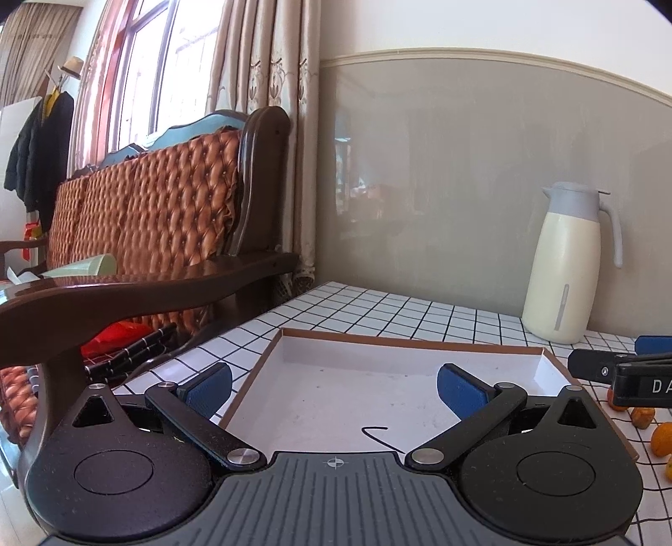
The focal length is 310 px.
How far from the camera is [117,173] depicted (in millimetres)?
842

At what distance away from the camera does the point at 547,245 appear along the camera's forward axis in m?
0.439

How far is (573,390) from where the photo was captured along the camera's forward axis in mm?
77

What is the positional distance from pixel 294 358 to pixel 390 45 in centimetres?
72.1

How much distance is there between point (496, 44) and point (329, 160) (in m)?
0.501

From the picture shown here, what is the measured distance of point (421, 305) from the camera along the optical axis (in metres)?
0.602

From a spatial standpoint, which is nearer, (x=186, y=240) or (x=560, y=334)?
(x=560, y=334)

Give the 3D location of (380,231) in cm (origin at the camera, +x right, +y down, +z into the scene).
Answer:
(10.0, -13.2, 68.9)

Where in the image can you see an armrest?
(147, 285)

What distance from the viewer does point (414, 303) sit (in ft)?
2.017

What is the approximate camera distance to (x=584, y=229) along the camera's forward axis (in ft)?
1.266

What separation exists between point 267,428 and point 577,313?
1.629ft

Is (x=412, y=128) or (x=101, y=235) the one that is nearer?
(x=412, y=128)

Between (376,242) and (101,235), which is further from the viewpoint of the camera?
(101,235)

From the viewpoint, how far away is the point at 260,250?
0.662 meters

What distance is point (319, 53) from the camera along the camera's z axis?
2.003 ft

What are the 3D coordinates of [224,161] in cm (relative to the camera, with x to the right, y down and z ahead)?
(-24.0, -27.9, 60.9)

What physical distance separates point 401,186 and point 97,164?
173.8 cm

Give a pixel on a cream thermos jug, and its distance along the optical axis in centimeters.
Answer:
(567, 265), 40.8 centimeters
